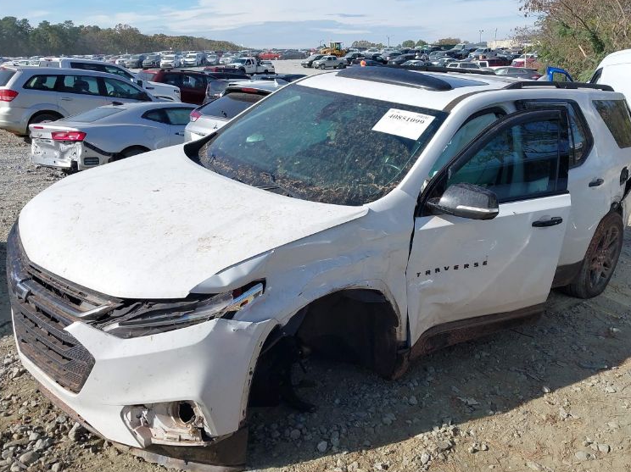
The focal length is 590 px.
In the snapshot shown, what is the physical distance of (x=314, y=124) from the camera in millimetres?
3723

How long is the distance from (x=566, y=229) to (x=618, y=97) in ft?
5.28

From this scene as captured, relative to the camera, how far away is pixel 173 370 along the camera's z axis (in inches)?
93.9

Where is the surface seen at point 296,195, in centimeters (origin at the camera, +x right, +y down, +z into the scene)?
(-10, -22, 317)

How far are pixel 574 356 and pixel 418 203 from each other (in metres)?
1.90

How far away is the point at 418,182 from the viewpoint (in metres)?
3.14

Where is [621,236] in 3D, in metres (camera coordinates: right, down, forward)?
(2.67, 0.00, 5.14)

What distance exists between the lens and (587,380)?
3816mm

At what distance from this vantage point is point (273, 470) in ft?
9.10

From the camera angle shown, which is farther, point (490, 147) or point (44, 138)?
point (44, 138)

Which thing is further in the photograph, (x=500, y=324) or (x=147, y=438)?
(x=500, y=324)

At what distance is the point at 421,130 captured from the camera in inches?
132

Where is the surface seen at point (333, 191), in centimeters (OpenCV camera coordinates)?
(10, -24, 316)

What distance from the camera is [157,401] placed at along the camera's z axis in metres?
2.42

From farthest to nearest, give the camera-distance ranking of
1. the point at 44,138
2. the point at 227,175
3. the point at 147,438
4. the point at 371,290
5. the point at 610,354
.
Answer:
1. the point at 44,138
2. the point at 610,354
3. the point at 227,175
4. the point at 371,290
5. the point at 147,438

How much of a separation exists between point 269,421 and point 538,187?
2.20 m

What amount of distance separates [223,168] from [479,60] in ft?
126

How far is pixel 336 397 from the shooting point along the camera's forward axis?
3384 mm

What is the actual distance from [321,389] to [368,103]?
1.75 metres

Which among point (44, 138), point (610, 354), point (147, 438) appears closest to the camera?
point (147, 438)

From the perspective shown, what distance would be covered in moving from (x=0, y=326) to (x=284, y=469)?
2.37m

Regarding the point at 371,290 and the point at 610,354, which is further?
the point at 610,354

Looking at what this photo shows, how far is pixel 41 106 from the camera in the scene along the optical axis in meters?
12.9
